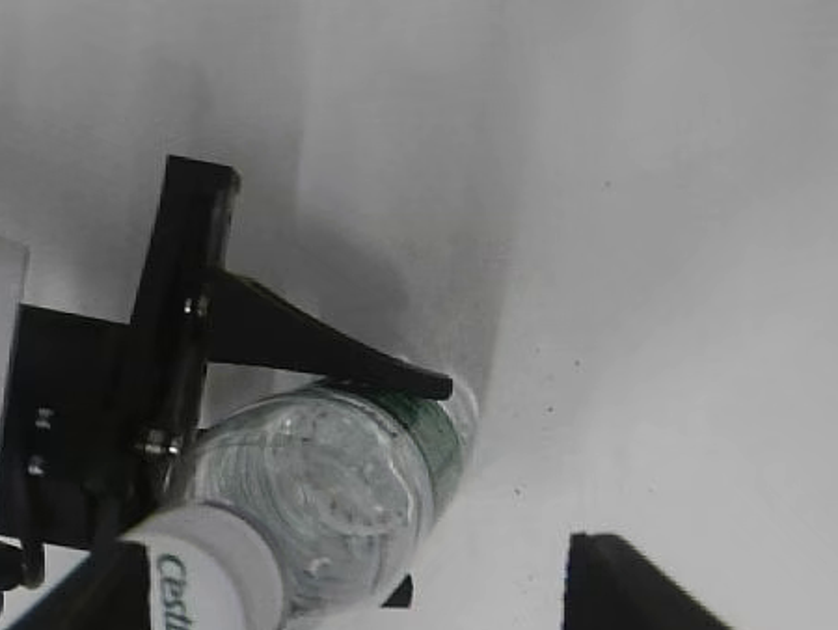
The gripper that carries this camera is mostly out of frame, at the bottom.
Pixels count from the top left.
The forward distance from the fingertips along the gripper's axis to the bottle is 3 inches.
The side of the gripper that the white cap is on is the left.
